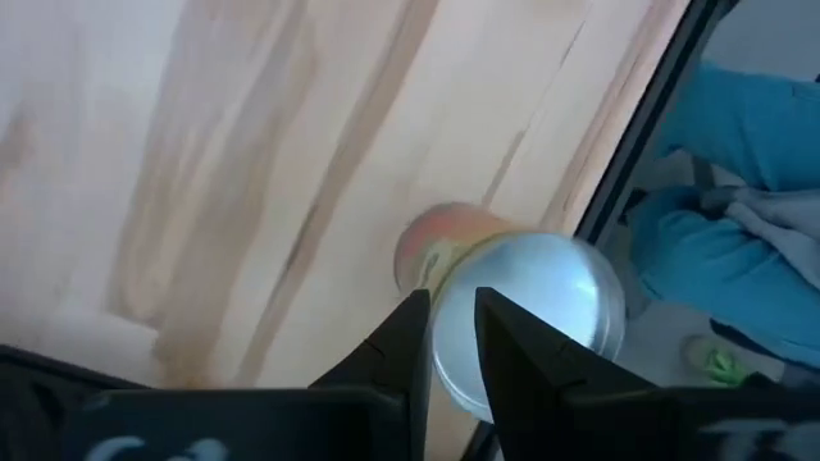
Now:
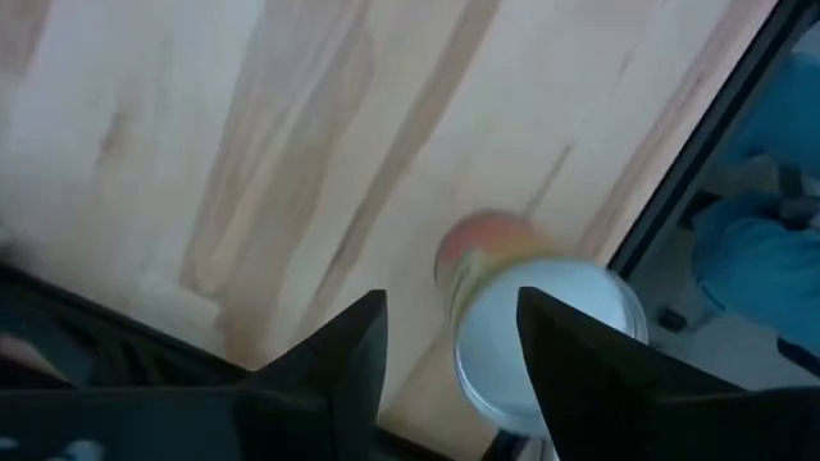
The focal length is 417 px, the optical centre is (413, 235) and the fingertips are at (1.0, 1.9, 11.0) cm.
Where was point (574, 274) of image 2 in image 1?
[542, 249]
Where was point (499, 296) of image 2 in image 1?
[471, 279]
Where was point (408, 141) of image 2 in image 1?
[358, 135]
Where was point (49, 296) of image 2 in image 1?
out of view
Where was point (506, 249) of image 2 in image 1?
[471, 234]
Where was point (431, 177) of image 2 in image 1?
[386, 169]
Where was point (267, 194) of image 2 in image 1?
[206, 198]
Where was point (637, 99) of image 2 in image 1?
[580, 84]
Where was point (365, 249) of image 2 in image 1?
[320, 250]
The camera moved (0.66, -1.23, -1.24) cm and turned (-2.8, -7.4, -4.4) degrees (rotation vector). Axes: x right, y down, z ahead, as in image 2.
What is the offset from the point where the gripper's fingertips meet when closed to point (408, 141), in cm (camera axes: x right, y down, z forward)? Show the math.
Match in image 1: (358, 135)
Lens distortion: small
With the camera's turn undone = (358, 135) rotated by (2.8, 7.4, 4.4) degrees = (420, 112)
Parallax in y = 112 - 141 = -29 px
Pixels from centre = 112 - 235 = -123 px
Depth = (focal length * move down - pixels from centre * move ahead) / parallax = (417 * (-1.23) - (-123) * (-1.24)) / (-29) = (-512.91 - 152.52) / (-29) = -665.43 / (-29) = 22.9 cm
Right of the camera = (x - centre x) * depth / focal length = (408 - 413) * 22.9 / 417 = -0.3 cm
Down from the camera = (y - centre y) * depth / focal length = (141 - 235) * 22.9 / 417 = -5.2 cm
Offset = (right, down, depth) - fingertips = (-0.3, -5.2, 22.9) - (1.0, 1.9, 11.0) = (-1.3, -7.1, 11.9) cm
Would the fingertips close on that exact spot? no
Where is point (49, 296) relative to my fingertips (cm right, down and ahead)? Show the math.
Match in image 1: out of view, so can't triangulate
Estimated depth ≈ 23.0 cm
Right of the camera ≈ -20.4 cm
Down from the camera ≈ 3.4 cm
Offset = (right, down, depth) - fingertips = (-20.4, 3.4, 23.0) - (1.0, 1.9, 11.0) = (-21.4, 1.5, 12.0) cm
Would the fingertips close on that exact spot? no
